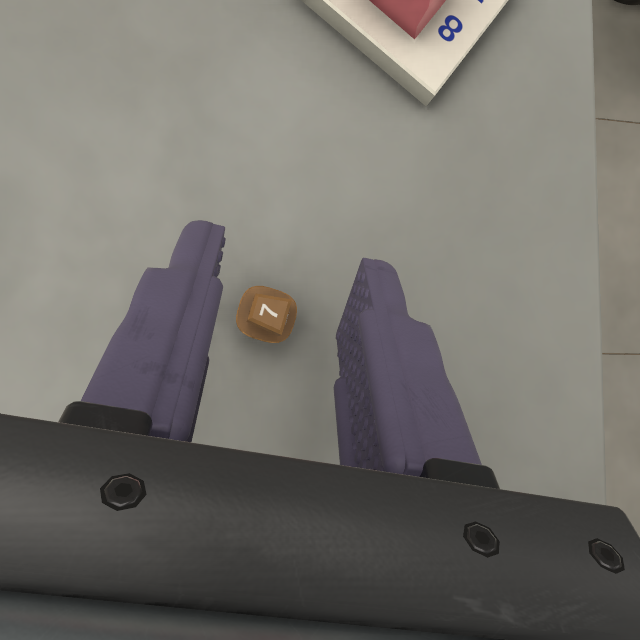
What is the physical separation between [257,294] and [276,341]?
21 millimetres

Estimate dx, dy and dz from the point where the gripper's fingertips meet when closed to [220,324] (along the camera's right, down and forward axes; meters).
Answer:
(-0.031, 0.012, 0.065)

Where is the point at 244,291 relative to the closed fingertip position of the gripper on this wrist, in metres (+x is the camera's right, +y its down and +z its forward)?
(-0.021, -0.001, 0.068)

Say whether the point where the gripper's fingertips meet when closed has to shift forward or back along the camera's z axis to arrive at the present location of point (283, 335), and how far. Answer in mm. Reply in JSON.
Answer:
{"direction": "forward", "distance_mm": 49}

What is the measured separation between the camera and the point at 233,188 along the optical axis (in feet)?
0.733

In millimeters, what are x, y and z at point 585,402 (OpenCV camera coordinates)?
(124, 39, 247)

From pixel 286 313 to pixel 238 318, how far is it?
0.020 m

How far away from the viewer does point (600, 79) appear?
4.341 feet

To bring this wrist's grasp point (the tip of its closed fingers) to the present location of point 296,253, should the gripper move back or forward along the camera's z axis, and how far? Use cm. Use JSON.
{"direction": "forward", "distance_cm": 7.4}

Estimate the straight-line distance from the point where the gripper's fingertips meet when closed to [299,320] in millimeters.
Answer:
72

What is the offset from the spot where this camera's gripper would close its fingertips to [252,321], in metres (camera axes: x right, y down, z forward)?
(-0.014, 0.011, 0.037)

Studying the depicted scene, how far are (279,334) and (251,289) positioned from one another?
0.071 ft

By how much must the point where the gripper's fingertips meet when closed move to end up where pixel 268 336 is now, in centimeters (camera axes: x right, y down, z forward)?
(-0.9, 1.7, 4.8)

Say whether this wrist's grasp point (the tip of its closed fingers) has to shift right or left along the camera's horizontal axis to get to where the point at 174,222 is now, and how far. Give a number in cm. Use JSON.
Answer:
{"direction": "left", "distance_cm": 5.0}

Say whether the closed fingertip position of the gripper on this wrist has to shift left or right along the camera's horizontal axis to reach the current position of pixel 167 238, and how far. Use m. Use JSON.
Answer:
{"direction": "left", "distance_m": 0.053}

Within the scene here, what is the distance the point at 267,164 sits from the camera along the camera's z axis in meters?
0.227

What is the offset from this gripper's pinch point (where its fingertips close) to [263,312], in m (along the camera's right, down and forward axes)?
(-0.010, 0.008, 0.037)

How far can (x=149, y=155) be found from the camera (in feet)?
0.715

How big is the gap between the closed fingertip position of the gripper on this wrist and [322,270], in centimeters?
7.7

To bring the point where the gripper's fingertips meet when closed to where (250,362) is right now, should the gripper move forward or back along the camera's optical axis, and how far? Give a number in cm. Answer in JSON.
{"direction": "forward", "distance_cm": 6.7}
